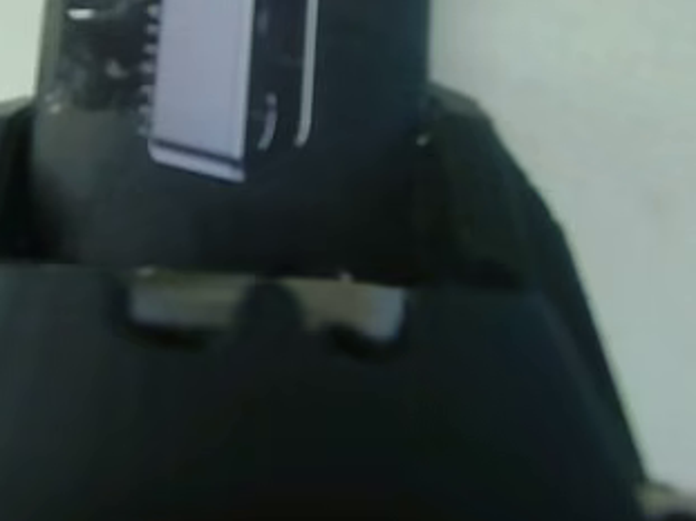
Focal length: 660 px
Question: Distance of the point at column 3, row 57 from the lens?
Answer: 4.2 in.

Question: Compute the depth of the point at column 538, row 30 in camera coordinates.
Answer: 5.4 in.

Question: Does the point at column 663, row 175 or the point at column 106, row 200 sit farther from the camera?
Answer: The point at column 663, row 175.

